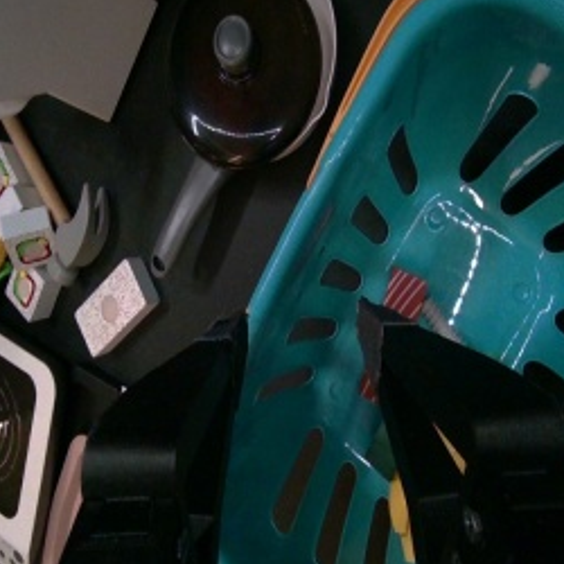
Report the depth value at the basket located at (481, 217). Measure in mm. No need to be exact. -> Roughly 234 millimetres from the viewpoint.
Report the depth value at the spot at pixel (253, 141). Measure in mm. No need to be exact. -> Roughly 243 millimetres from the viewpoint.
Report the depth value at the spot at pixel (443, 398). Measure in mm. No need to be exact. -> Roughly 82 millimetres from the viewpoint.
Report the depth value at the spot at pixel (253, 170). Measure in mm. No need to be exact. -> Roughly 285 millimetres from the viewpoint.
